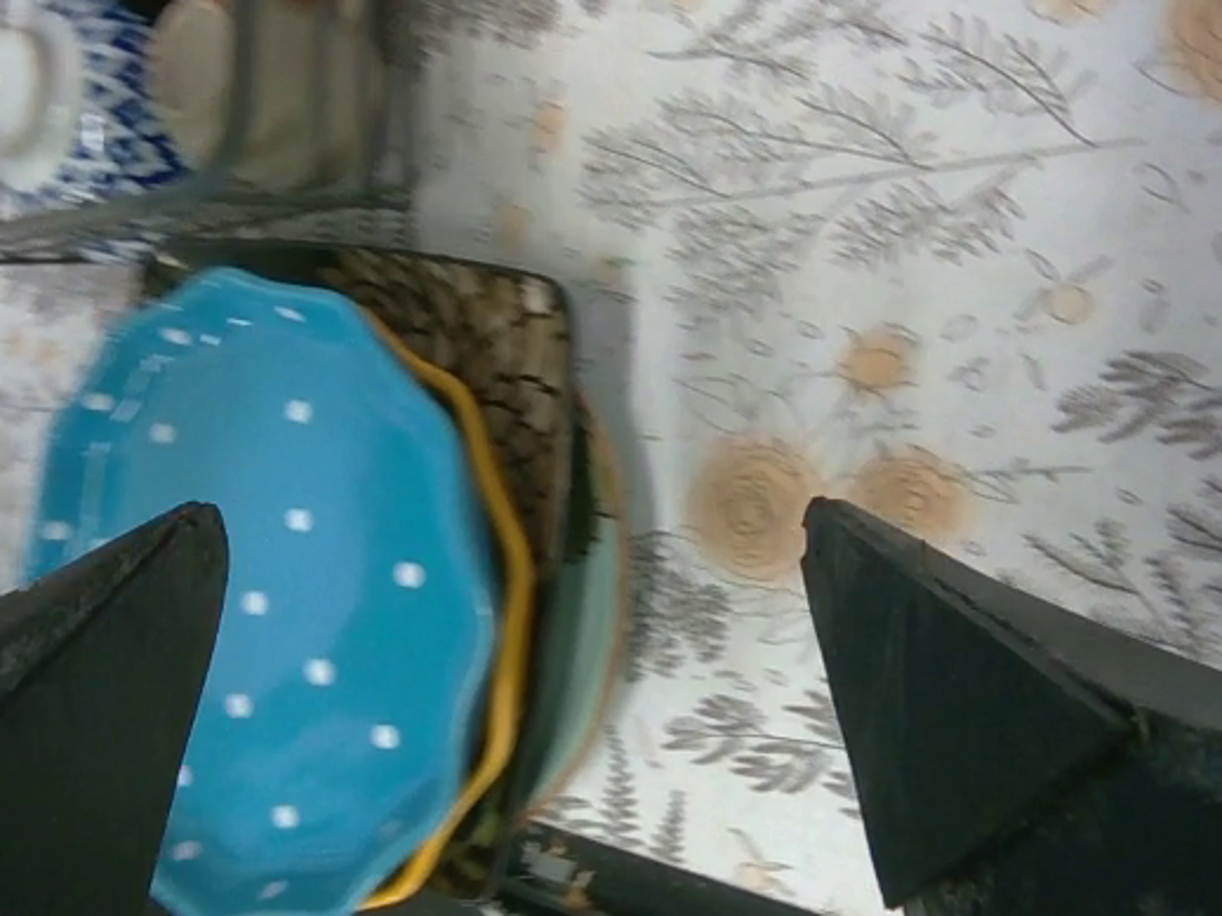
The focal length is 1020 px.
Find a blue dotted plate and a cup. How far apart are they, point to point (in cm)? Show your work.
Blue dotted plate: at (248, 410), depth ≈ 32.6 cm
Cup: at (304, 147), depth ≈ 31.5 cm
Gap in the image plane ≈ 8.4 cm
Depth gap = 32.6 - 31.5 = 1.1 cm
Straight-line distance = √(gap in the image plane² + depth gap²) = √(8.4² + 1.1²) = 8.5 cm
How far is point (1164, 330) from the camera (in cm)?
23.8
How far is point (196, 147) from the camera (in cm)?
32.8
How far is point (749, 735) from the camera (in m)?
0.292
